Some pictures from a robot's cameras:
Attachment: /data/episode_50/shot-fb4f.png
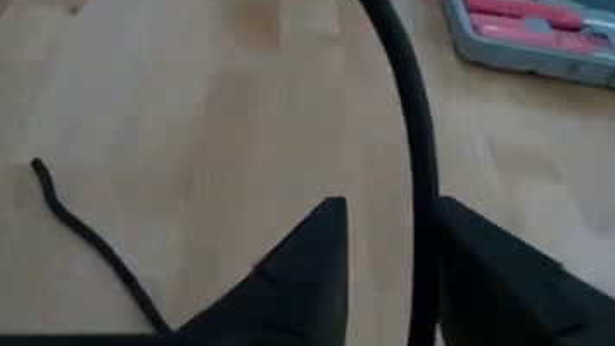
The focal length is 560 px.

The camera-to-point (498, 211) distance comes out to 0.300 m.
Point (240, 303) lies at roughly 0.067 m from the camera.
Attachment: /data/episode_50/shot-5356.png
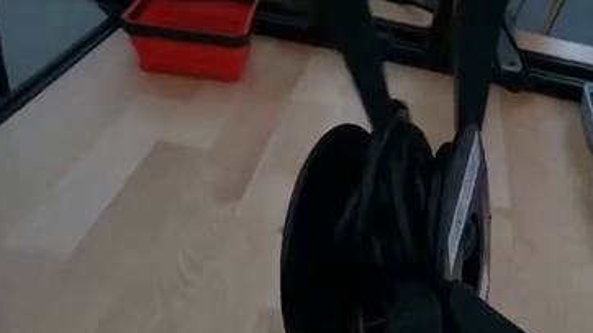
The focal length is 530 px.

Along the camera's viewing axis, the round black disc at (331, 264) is 0.129 m out.
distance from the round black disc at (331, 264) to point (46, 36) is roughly 0.598 m
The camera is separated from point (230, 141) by 0.472 m.
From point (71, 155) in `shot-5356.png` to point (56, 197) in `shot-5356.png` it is 0.049 m.
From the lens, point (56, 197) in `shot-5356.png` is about 0.404 m away.
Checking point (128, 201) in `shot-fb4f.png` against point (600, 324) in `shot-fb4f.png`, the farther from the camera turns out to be point (128, 201) in `shot-fb4f.png`.
